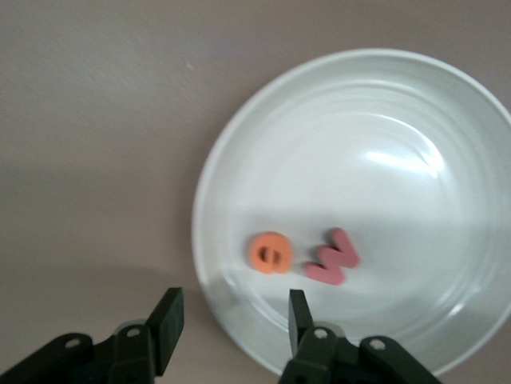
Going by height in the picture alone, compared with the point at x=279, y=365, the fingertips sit higher.
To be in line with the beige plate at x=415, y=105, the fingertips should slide 4.1 inches to the right.
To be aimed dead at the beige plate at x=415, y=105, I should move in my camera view up.
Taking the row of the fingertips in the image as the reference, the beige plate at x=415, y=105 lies above it.
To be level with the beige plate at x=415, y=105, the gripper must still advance 1.1 inches.
